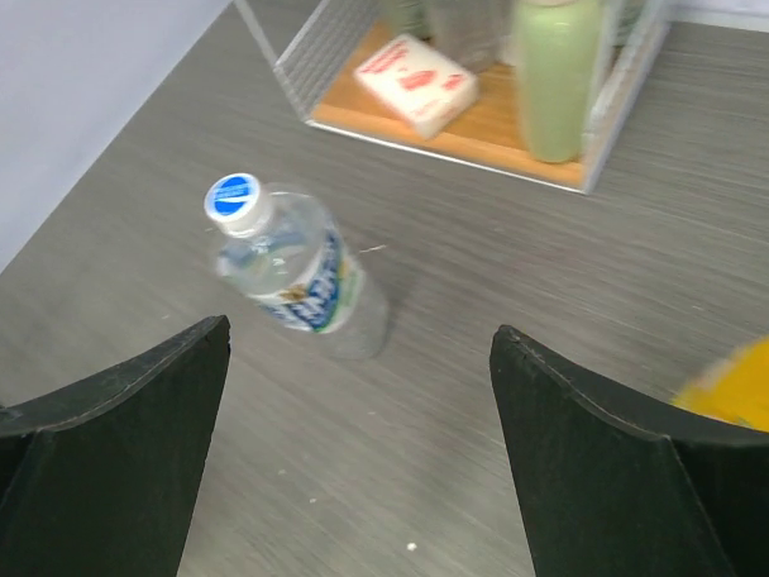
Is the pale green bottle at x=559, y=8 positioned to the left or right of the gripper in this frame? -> Right.
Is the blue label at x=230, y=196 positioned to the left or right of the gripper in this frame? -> Left.
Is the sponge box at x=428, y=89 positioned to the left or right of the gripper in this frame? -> Right.
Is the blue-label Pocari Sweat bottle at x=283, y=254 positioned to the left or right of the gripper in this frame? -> Left.
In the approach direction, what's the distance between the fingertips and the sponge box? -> About 342 millimeters.
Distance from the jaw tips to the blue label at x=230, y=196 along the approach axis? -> About 112 millimeters.
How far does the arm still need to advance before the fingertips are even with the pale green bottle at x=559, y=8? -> About 238 millimeters.
